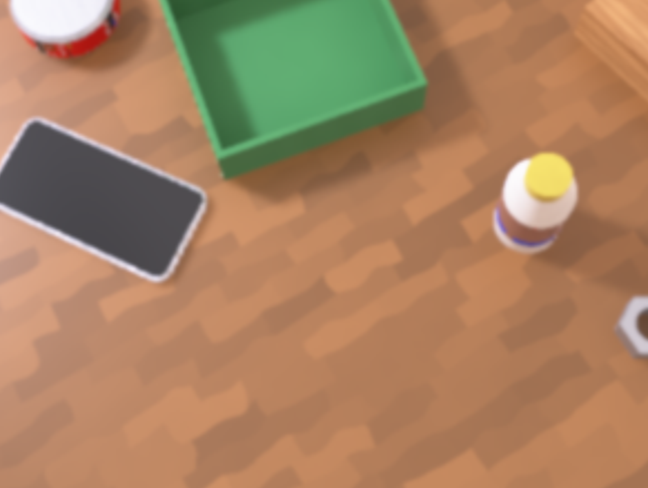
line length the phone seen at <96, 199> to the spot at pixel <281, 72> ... 7 inches.
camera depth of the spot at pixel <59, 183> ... 32 inches.
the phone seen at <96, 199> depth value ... 32 inches.
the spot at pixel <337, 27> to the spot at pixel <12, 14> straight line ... 10 inches.
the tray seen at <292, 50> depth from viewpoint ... 34 inches.
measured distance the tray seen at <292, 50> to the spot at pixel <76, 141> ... 7 inches.
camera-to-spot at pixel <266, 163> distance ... 32 inches.
